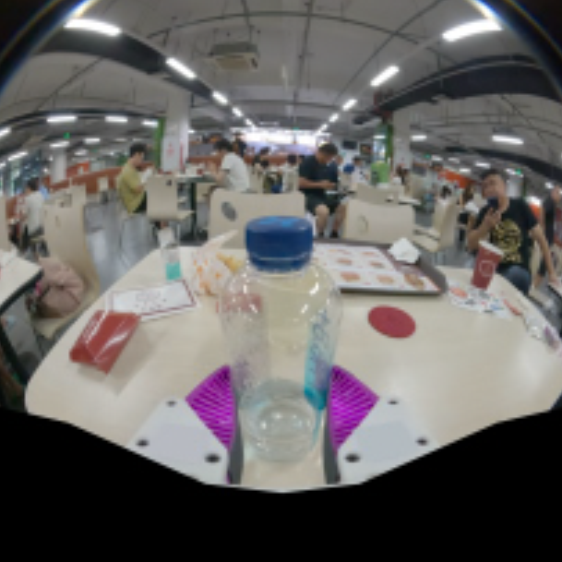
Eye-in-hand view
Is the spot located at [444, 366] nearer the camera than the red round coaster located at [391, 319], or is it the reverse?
spot located at [444, 366]
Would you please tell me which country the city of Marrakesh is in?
Morocco
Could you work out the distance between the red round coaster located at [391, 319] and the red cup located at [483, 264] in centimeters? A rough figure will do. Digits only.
39
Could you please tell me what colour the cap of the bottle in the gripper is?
Blue
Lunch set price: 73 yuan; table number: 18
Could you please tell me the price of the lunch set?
73 yuan
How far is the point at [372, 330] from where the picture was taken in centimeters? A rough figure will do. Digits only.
36
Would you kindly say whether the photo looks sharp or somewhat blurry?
Somewhat blurry
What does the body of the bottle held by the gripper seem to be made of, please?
It seems to be made of clear plastic.
